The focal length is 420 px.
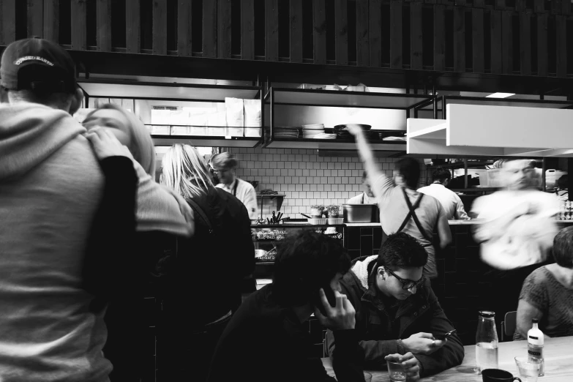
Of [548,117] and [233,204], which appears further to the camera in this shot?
[233,204]

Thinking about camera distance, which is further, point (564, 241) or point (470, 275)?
point (470, 275)

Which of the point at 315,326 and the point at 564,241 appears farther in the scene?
the point at 315,326

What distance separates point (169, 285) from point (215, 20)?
303 cm

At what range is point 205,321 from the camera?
2.10 meters

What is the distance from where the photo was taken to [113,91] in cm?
423

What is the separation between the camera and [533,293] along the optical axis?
2.16 m

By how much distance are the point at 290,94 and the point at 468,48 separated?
2.11 meters

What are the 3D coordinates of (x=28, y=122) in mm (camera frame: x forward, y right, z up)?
(684, -422, 112)

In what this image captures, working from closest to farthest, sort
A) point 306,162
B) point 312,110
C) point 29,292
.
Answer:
point 29,292, point 312,110, point 306,162

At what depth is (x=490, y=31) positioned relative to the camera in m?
4.71

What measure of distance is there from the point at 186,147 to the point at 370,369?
52.5 inches

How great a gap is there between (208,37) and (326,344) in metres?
3.24

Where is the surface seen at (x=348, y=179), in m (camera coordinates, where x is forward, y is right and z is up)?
(6.27, 0.93, 0.17)

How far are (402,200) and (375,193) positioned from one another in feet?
0.70

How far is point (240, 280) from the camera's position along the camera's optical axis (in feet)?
7.04

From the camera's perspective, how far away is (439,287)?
4.29 metres

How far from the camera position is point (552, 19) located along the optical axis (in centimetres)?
483

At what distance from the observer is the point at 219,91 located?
4.29 metres

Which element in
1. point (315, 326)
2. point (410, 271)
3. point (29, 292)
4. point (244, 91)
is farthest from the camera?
point (244, 91)

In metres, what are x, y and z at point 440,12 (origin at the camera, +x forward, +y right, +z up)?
(4.61, 1.69, 1.97)

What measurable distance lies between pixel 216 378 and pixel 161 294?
2.76ft

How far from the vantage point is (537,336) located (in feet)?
5.28
